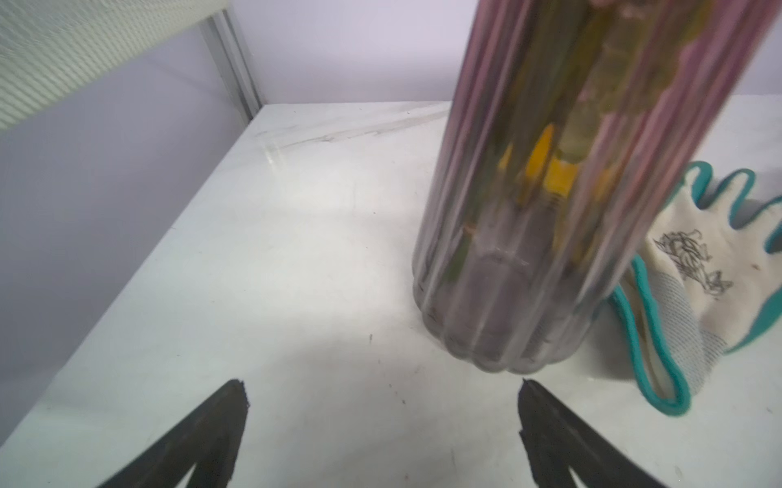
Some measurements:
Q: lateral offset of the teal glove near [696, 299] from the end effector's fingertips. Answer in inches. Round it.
right by 7 in
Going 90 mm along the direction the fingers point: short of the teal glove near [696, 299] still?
no
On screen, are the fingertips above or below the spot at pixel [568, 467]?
above
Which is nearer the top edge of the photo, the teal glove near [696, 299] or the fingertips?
the teal glove near [696, 299]
